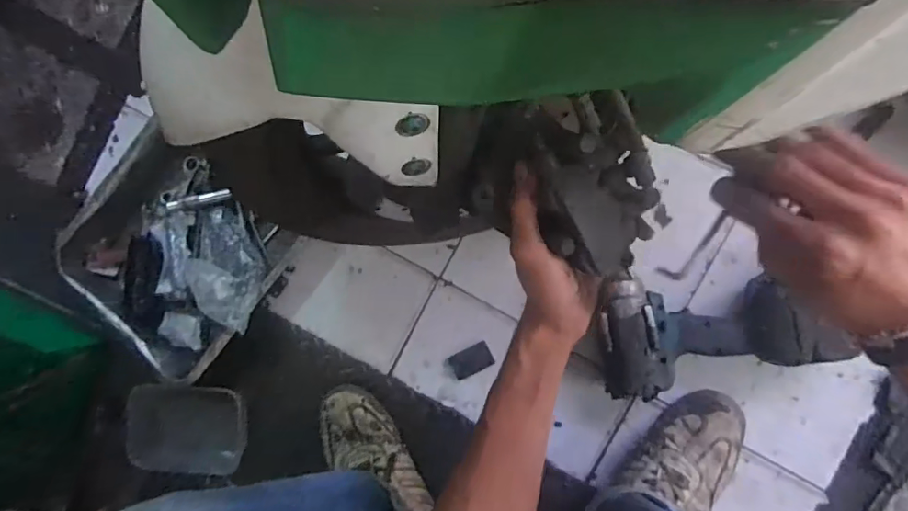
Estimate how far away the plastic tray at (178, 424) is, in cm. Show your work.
Edges: (125, 430), (247, 430)
Actual size across the view: about 17.3 cm
Size in pixels = 247 - 125 = 122 px
Focal length: about 520 px
Distance from the camera = focal length * actual size / size in pixels = 520 * 17.3 / 122 = 73.7 cm
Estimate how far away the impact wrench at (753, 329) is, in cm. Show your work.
Edges: (606, 389), (849, 339)
Actual size across the view: about 29.8 cm
Size in pixels = sqrt((849 - 606)^2 + (389 - 339)^2) = 248 px
Distance from the camera = focal length * actual size / size in pixels = 520 * 29.8 / 248 = 62.5 cm
